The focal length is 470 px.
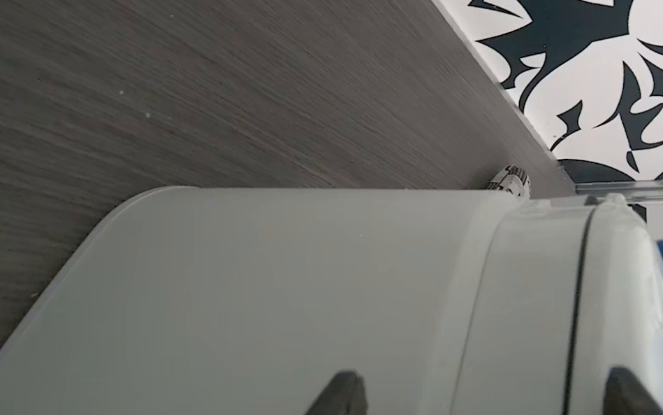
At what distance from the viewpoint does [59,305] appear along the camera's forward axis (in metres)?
0.232

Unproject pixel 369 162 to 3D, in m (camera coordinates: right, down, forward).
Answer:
(0.034, -0.035, 0.393)

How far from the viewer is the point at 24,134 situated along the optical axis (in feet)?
0.765

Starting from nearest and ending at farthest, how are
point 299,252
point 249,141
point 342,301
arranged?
point 342,301
point 299,252
point 249,141

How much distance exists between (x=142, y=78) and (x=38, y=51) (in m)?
0.041

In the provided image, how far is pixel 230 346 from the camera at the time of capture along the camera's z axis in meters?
0.171

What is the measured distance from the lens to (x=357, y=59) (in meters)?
0.378

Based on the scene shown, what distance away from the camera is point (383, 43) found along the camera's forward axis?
1.321ft

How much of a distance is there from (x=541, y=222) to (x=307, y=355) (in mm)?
76

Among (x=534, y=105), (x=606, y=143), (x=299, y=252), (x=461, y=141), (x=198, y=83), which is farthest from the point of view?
(x=606, y=143)

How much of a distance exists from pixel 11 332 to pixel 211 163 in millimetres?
103

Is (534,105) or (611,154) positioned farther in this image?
(611,154)

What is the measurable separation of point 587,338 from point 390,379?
5.1 cm

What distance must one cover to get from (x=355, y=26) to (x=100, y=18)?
18.2cm

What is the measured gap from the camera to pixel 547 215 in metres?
0.132

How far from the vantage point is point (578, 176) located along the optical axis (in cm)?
88.4

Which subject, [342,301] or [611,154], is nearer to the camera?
[342,301]

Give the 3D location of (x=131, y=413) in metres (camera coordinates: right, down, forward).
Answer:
(-0.057, 0.058, 0.181)

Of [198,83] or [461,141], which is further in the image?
[461,141]

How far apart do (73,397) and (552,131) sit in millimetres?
725

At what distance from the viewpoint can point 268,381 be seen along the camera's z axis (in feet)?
0.504

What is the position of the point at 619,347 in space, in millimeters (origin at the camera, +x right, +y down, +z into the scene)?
(65, 31, 98)

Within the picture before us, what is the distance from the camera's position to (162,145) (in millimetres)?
273
